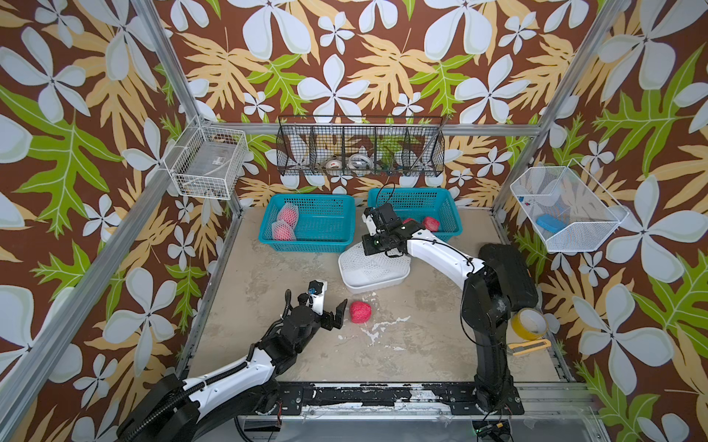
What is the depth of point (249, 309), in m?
0.94
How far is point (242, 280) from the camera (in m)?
1.00
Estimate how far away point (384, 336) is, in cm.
87.1
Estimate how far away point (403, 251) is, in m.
0.68
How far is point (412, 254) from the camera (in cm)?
67.1
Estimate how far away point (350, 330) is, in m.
0.89
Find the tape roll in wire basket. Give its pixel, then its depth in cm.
(331, 164), 98.0 cm
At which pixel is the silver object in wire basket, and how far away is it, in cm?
(360, 162), 98.7 cm
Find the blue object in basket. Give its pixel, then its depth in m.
(549, 223), 0.802 m
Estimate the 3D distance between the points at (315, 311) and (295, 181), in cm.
62.5
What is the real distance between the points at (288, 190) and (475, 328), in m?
0.92
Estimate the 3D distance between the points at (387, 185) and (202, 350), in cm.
91.7
